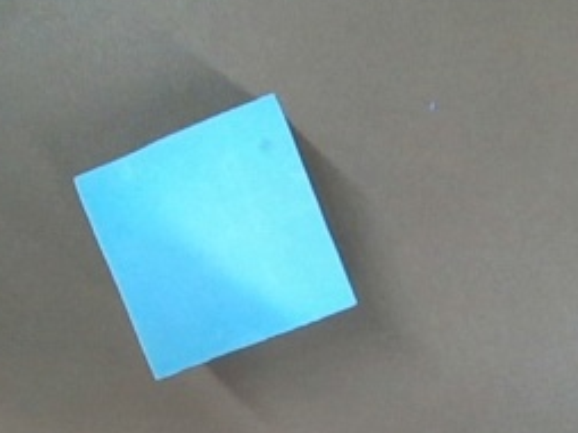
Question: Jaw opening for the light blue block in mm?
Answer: 59 millimeters

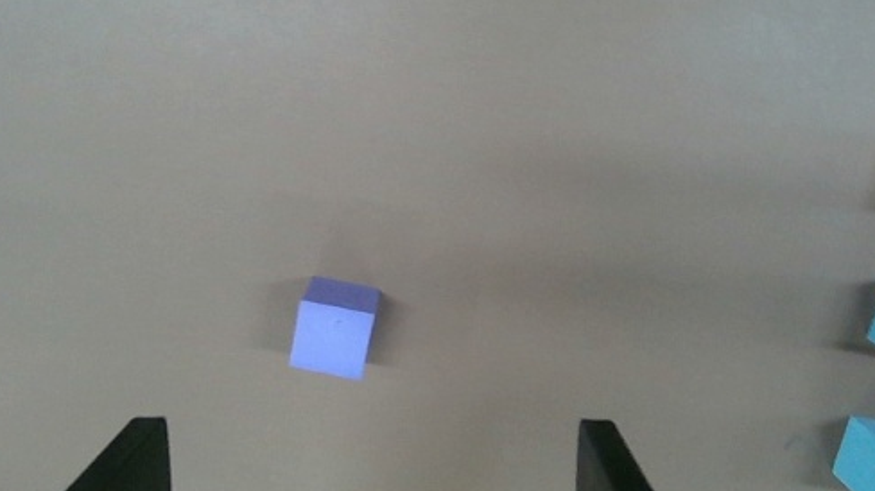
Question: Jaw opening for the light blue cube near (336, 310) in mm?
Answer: 61 millimeters

